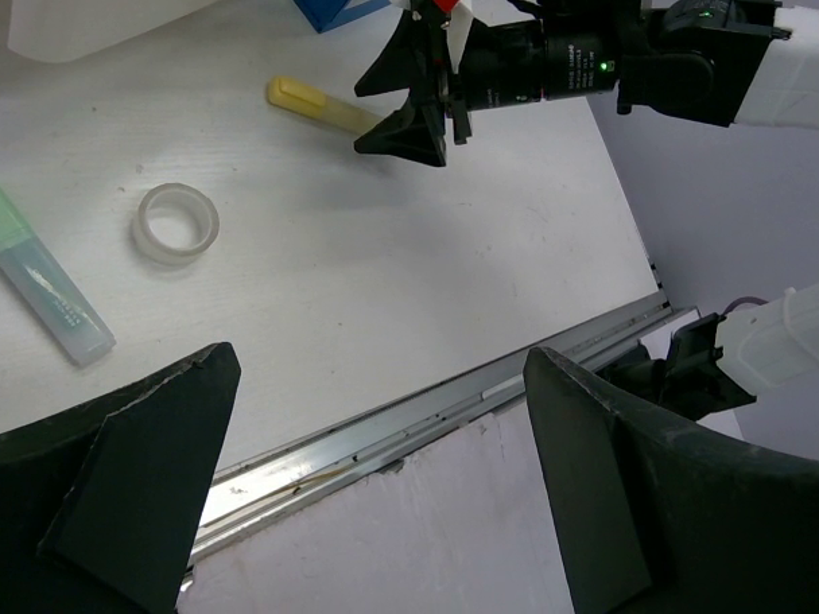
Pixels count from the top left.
> If a spotlight sweeping sideways lit the yellow highlighter near (x=290, y=94) first and then the green highlighter near (x=6, y=233), which way was it moving, right or left?
left
> Which side of the yellow highlighter near (x=290, y=94), left or right from the camera's view, can a gripper come in from sideways with no risk of bumping the green highlighter near (x=6, y=233)?
right
